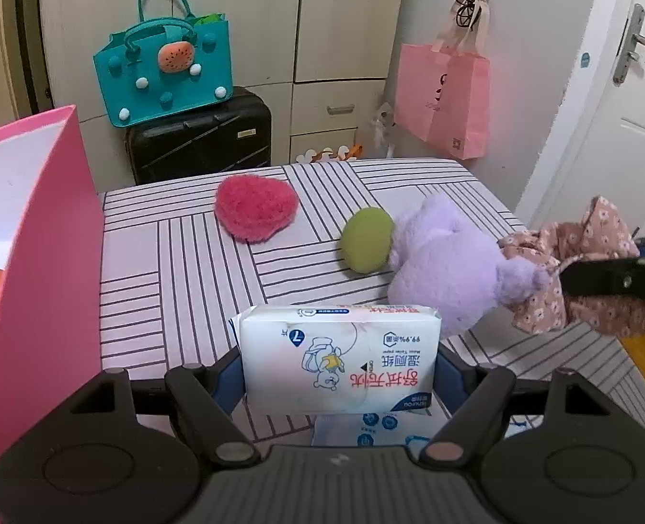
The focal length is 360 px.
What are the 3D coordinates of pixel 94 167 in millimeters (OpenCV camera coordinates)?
(-657, -270, 852)

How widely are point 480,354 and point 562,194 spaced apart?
80.6cm

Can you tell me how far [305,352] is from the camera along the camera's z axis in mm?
129

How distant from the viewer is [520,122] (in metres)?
0.684

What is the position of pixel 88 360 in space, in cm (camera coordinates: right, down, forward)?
(-13.0, 5.4, 16.1)

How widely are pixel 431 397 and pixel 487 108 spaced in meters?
0.820

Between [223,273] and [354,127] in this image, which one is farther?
[354,127]

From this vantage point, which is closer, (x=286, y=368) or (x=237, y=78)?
(x=286, y=368)

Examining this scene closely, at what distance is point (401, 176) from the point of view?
14.58 inches

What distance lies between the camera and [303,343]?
129 mm

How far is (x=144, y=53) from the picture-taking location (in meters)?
0.581

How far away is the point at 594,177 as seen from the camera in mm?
766

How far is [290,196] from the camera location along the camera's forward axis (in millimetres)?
275

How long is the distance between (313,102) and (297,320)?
1081mm

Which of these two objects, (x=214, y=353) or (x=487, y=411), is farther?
(x=214, y=353)

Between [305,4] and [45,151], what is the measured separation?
2.934 ft

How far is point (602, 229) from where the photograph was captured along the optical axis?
5.90 inches
